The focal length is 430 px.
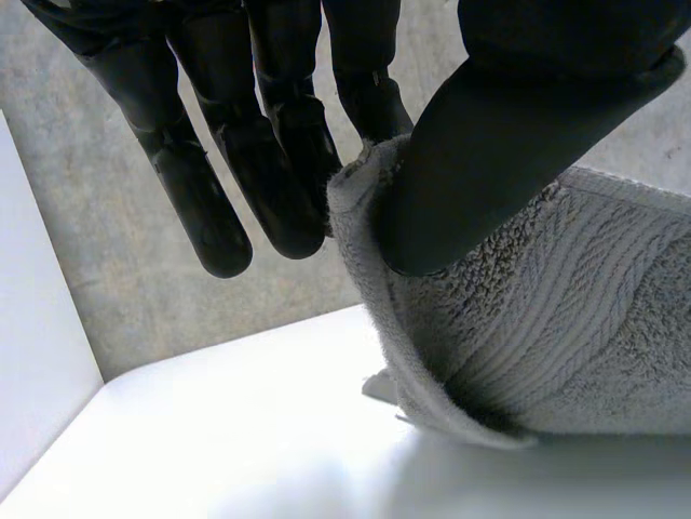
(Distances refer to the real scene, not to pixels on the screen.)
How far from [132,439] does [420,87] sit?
1.931ft

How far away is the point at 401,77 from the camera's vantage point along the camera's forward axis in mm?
631

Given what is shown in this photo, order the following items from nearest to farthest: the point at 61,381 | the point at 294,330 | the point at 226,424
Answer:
the point at 226,424
the point at 61,381
the point at 294,330

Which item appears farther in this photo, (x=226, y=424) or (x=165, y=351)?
(x=165, y=351)

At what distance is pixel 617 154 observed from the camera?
0.711 metres

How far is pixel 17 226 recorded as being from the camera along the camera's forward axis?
0.512 metres

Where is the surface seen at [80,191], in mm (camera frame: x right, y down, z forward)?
(-365, -98, 576)

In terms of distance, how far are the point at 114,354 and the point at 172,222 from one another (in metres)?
0.210

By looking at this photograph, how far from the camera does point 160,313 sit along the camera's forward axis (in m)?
0.618

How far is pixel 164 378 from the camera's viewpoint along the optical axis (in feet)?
1.806

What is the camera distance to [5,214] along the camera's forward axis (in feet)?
1.634

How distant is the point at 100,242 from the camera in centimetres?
59.0

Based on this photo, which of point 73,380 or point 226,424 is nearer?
point 226,424

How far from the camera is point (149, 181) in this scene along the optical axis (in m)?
0.589

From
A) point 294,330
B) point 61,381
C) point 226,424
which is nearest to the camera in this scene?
point 226,424

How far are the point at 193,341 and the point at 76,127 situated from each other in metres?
0.335

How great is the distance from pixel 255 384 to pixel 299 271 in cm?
21.3

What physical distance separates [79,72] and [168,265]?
27.8 centimetres

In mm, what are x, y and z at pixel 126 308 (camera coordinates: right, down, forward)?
(-317, 66, 608)

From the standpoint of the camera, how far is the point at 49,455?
1.404ft

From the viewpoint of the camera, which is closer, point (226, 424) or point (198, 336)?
point (226, 424)

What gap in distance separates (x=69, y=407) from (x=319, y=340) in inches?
12.23

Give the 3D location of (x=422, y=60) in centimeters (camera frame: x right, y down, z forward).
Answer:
(11.4, -30.5, 63.3)
